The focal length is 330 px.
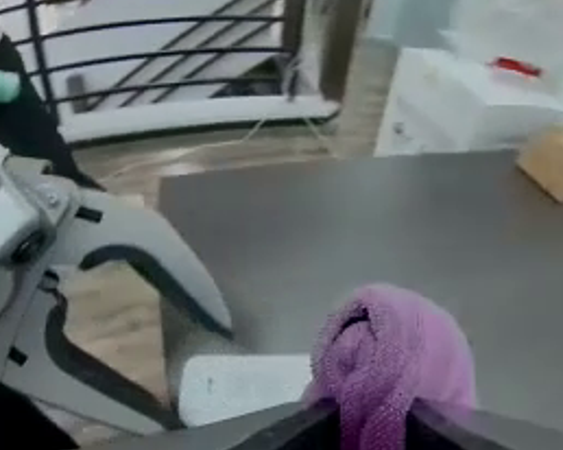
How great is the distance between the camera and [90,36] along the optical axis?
201.6 centimetres

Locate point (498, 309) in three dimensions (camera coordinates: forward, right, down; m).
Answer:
(0.269, 0.209, 0.083)

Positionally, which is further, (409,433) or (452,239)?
(452,239)

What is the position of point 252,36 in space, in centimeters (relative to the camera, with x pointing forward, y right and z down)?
(259.9, -29.5, -155.7)

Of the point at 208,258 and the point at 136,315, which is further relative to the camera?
the point at 136,315

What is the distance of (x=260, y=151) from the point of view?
1.955 meters

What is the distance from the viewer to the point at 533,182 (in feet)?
1.432

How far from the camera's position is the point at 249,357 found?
240 millimetres

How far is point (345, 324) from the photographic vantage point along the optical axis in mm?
103

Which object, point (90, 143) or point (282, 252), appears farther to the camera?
point (90, 143)

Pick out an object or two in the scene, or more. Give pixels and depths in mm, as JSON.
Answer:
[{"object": "bunched purple cloth", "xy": [393, 363], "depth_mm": 89}]

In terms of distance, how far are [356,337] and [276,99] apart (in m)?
2.263

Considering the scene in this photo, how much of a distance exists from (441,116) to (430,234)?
33.4 cm

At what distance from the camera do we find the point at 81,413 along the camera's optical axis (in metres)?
0.147

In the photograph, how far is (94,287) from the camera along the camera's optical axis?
49.85 inches

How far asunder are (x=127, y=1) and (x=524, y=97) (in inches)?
95.25

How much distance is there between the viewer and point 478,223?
359 mm
